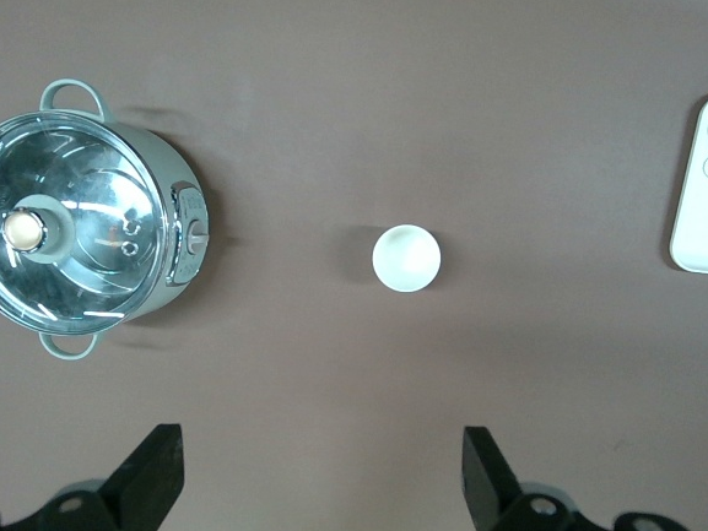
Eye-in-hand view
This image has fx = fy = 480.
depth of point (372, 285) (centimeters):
63.5
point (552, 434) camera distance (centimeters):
64.7
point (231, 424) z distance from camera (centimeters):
67.4
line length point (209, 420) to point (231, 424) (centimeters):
3.3
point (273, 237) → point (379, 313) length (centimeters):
17.5
